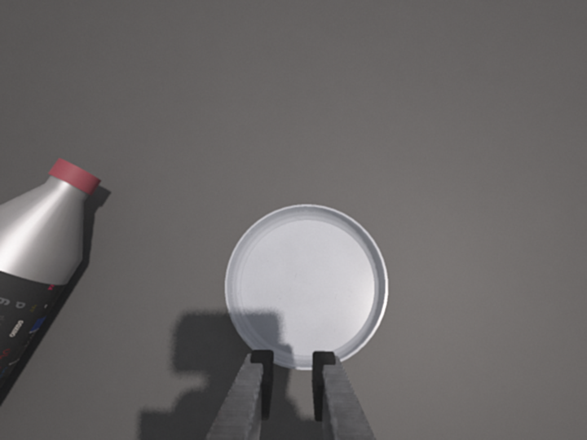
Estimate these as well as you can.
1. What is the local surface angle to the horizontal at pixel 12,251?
37 degrees
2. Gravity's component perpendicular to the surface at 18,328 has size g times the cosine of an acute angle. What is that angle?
85 degrees
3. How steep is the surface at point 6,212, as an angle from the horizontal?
27 degrees
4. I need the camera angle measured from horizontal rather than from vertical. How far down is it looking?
71 degrees
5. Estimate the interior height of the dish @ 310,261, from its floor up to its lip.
1.5 cm
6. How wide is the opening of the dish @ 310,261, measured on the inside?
10.2 cm
